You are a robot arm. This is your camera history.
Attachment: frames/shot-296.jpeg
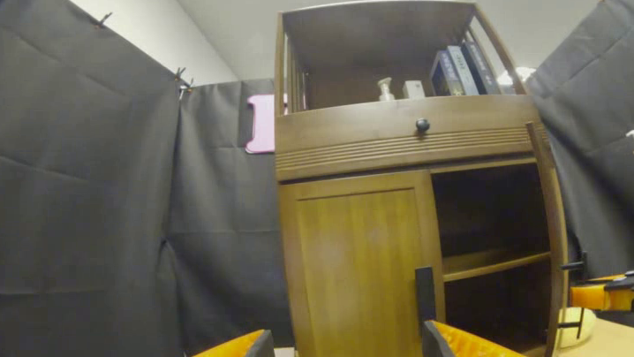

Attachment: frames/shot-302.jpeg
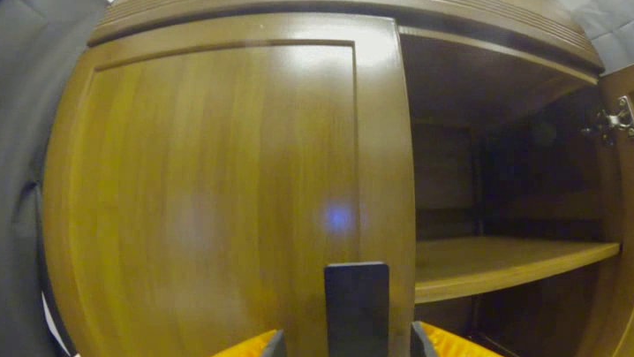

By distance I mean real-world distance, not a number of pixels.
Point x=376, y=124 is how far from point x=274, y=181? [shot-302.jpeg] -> About 7.5 centimeters apart.
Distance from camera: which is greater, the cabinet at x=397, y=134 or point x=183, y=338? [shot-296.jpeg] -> Point x=183, y=338, I'd say.
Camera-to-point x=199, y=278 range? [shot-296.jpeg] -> About 98.9 centimeters from the camera.
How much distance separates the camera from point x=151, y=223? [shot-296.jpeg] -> Around 93.8 centimeters.
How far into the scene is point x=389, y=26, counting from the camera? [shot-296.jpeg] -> Maybe 76.4 centimeters.
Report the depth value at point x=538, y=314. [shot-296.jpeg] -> The camera is 49.0 centimeters from point x=538, y=314.
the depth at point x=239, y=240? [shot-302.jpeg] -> Roughly 16.0 centimeters.
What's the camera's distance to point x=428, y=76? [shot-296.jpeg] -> About 91.2 centimeters from the camera.
